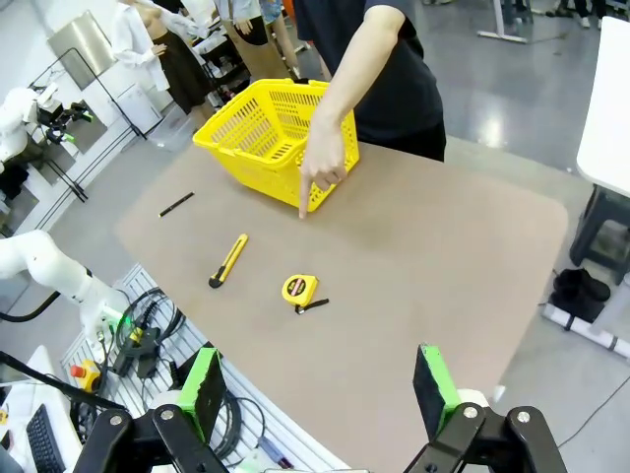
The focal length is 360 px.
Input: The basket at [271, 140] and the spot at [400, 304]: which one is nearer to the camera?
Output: spot at [400, 304]
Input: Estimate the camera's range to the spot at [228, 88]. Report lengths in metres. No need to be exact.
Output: 3.13
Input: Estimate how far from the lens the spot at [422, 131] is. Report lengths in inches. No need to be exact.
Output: 36
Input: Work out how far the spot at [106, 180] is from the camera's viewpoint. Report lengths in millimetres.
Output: 3535
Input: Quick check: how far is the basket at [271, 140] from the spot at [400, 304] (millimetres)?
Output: 612
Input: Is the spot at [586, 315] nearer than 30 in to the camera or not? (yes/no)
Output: No
